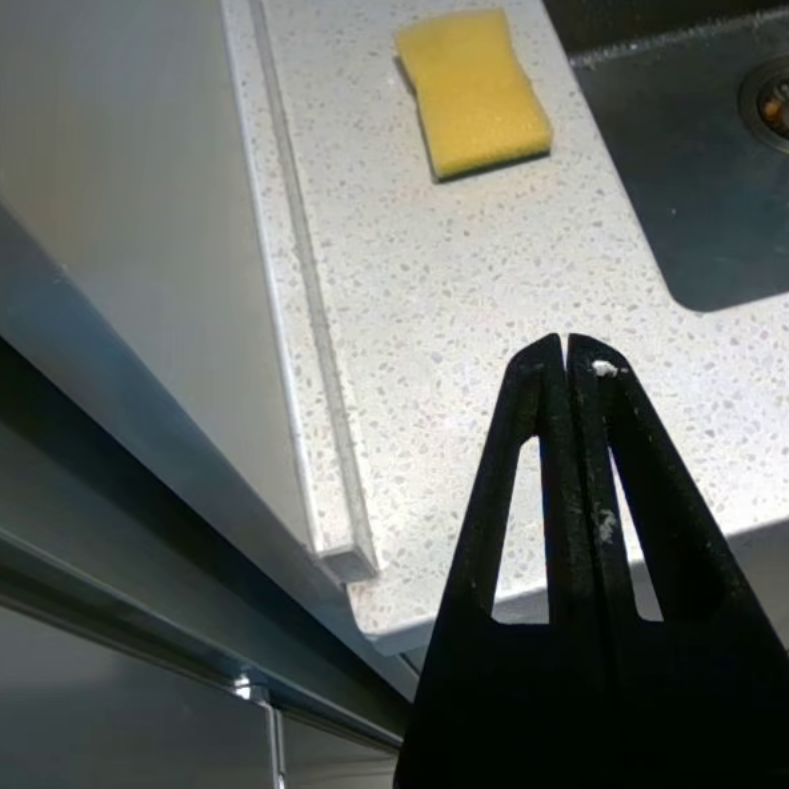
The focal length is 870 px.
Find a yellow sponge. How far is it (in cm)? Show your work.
Pixel: (480, 111)
Edge pixels: (419, 106), (524, 74)
Apparent span = √((524 − 419)² + (106 − 74)²) = 110 px
Actual span ≈ 5.3 cm
Depth = focal length × actual span ÷ apparent span = 870 × 5.3 ÷ 110 = 41.9 cm
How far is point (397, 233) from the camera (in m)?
0.408
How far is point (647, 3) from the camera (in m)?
0.743
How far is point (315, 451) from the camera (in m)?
0.315
